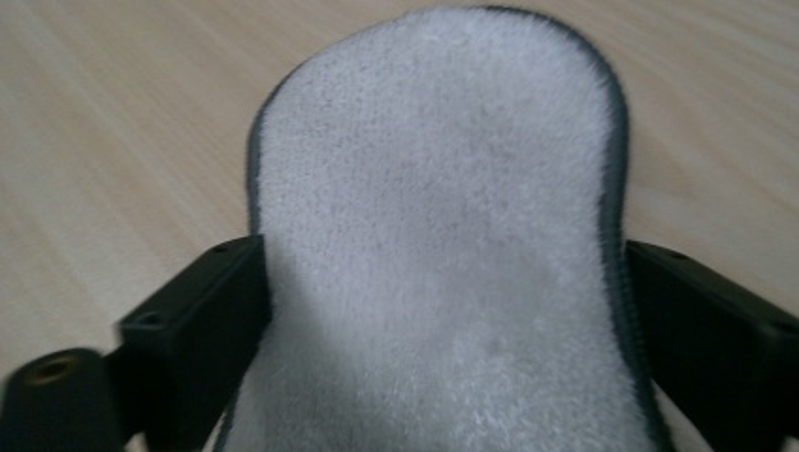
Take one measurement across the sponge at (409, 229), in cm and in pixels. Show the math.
True size: about 8.5 cm
Endpoints: (253, 229), (620, 229)
Apparent size = 620 - 253 = 367 px
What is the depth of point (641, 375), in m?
0.080
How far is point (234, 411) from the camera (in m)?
0.085
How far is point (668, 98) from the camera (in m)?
0.122
